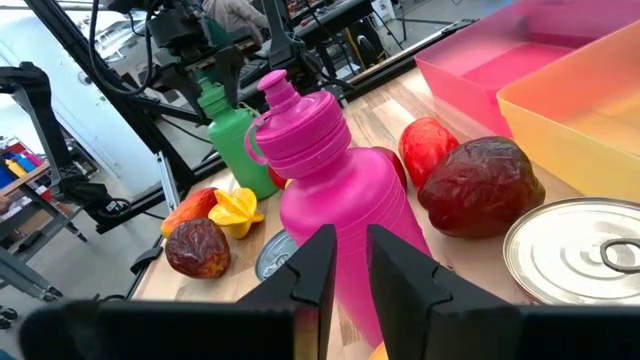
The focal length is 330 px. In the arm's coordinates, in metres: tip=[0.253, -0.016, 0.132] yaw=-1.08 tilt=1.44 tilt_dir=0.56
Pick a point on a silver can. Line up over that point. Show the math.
Silver can: pixel (572, 241)
Spot straight below the gripper: below the picture
Gap right in the picture ≈ 0.100 m
Gap up in the picture ≈ 0.066 m
Picture right, in the arm's axes = (cos(yaw), sin(yaw)) = (cos(-1.08), sin(-1.08)) = (0.471, -0.882)
Picture up, in the arm's axes = (-sin(yaw), cos(yaw)) = (0.882, 0.471)
Move = gap right × picture right + gap up × picture up = 0.100 × (0.471, -0.882) + 0.066 × (0.882, 0.471) = (0.105, -0.057) m
Goal = tip + move = (0.253, -0.016) + (0.105, -0.057) = (0.358, -0.073) m
Length of the move = √(0.105² + (-0.057)²) = 0.119 m
Lined up to begin with (within 0.02 m)? 0.119 ≥ 0.02, so no
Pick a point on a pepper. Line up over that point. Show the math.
Pepper: pixel (234, 214)
Spot straight below the gripper: below the picture
Gap right in the picture ≈ -0.201 m
Gap up in the picture ≈ 0.281 m
Picture right, in the arm's axes = (cos(yaw), sin(yaw)) = (cos(-1.08), sin(-1.08)) = (0.471, -0.882)
Picture up, in the arm's axes = (-sin(yaw), cos(yaw)) = (0.882, 0.471)
Move = gap right × picture right + gap up × picture up = -0.201 × (0.471, -0.882) + 0.281 × (0.882, 0.471) = (0.153, 0.310) m
Goal = tip + move = (0.253, -0.016) + (0.153, 0.310) = (0.406, 0.294) m
Length of the move = √(0.153² + 0.310²) = 0.346 m
Lined up to begin with (within 0.02 m)? 0.346 ≥ 0.02, so no
